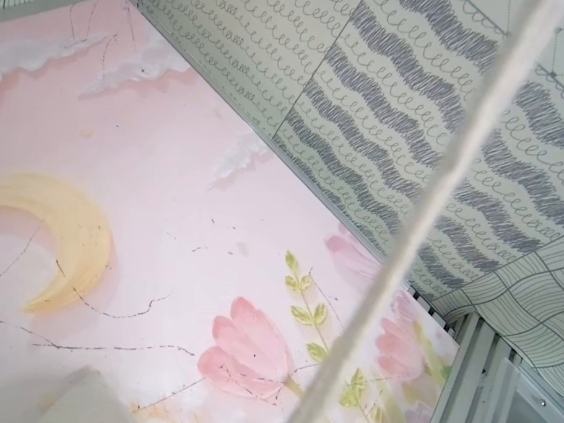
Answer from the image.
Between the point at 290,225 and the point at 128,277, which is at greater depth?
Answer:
The point at 290,225.
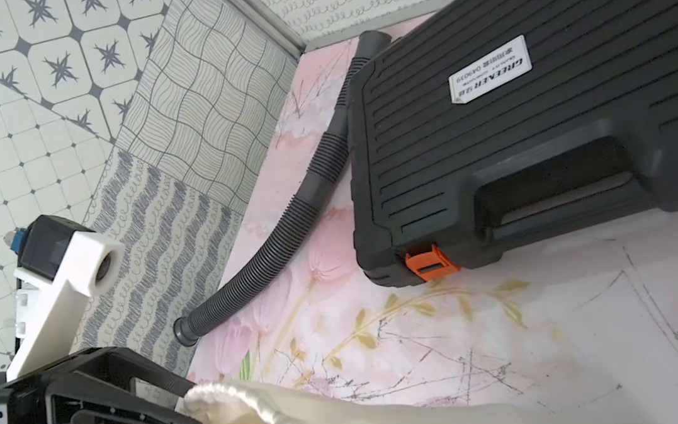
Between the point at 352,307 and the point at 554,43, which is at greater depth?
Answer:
The point at 352,307.
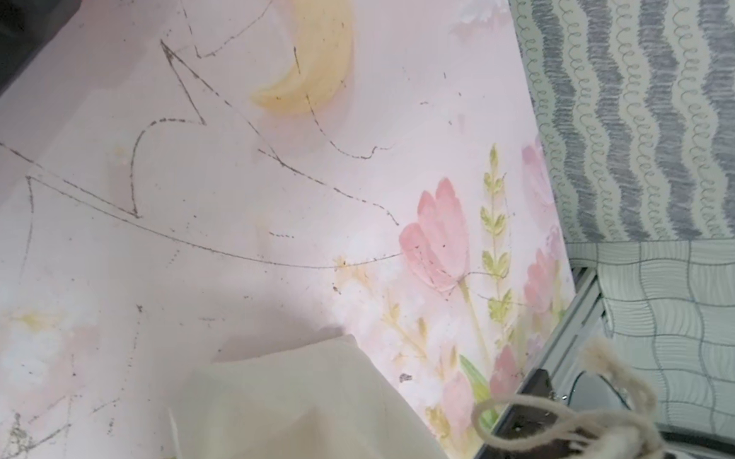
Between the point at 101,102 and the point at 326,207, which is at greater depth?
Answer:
The point at 326,207.
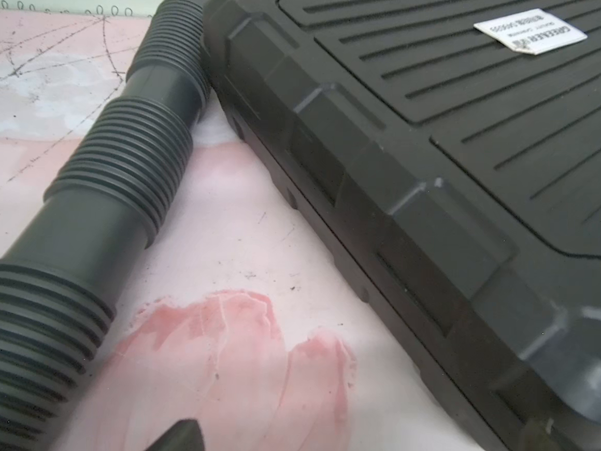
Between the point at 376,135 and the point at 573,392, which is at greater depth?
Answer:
The point at 376,135.
